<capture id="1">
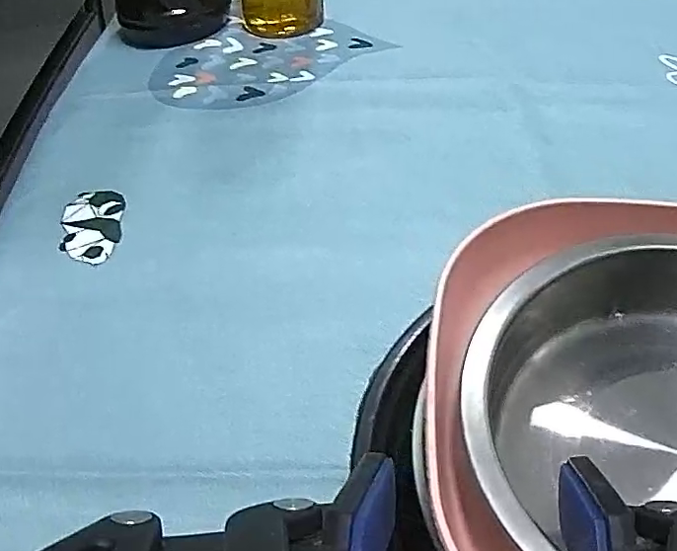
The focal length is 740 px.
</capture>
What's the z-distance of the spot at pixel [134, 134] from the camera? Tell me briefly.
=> 37.9 cm, roughly.
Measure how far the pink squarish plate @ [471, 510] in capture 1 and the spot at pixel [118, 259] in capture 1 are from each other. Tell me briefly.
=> Approximately 22.1 cm.
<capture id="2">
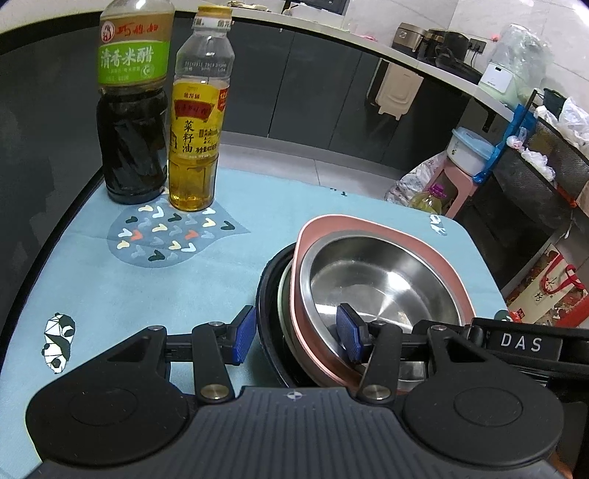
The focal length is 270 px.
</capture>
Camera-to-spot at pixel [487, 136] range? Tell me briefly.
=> Close to 108.2 cm.
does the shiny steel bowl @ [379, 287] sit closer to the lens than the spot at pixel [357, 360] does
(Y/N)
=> N.
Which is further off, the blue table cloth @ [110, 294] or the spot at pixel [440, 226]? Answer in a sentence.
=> The spot at pixel [440, 226] is further.
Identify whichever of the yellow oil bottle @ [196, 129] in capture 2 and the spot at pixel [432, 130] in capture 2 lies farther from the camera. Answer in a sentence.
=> The spot at pixel [432, 130] in capture 2 is more distant.
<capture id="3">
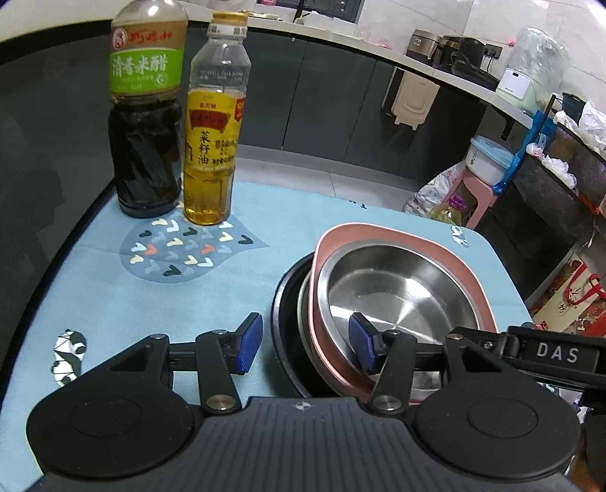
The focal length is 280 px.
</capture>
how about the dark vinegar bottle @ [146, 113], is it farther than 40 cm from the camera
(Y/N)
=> N.
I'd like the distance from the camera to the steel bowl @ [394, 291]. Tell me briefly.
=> Roughly 19.6 cm.
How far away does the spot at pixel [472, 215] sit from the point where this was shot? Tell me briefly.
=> 96.0 cm, roughly.
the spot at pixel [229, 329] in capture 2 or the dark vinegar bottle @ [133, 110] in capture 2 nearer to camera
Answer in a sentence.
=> The spot at pixel [229, 329] in capture 2 is nearer the lens.
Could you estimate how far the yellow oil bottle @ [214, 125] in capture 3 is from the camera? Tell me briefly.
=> Roughly 21.5 cm from the viewpoint.
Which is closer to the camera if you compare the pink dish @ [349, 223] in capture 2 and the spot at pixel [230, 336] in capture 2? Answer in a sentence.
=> The spot at pixel [230, 336] in capture 2 is nearer the lens.
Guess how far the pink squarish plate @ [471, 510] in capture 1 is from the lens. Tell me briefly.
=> Around 13.3 cm.
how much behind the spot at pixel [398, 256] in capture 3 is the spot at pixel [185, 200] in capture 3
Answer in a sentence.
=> It's 8.2 cm farther away.
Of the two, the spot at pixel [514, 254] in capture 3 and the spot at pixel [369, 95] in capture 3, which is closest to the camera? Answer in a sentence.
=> The nearer one is the spot at pixel [514, 254] in capture 3.
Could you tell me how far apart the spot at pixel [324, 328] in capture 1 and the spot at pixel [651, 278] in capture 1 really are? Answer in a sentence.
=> They're about 13.2 cm apart.
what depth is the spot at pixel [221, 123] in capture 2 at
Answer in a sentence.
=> The depth is 23.6 cm.
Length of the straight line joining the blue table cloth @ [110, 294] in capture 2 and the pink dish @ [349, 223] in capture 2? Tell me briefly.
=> 20.3 cm
